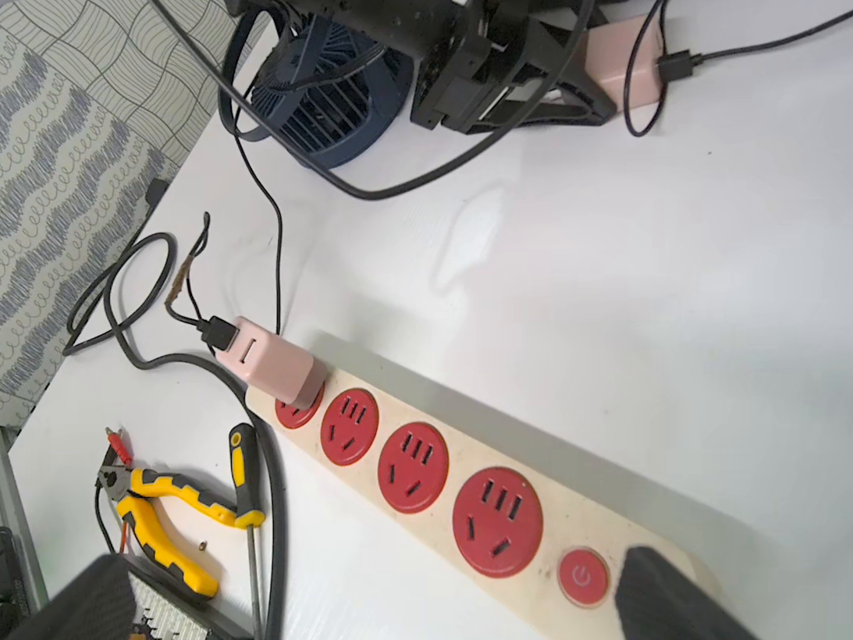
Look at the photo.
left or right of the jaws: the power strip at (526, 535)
right
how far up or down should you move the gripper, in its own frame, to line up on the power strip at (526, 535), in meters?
down by 0.076
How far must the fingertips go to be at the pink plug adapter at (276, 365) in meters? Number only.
0.180
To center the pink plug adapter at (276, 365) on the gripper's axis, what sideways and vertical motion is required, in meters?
left by 0.050 and down by 0.067
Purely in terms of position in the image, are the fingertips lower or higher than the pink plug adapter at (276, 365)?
lower
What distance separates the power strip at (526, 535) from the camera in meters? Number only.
0.194
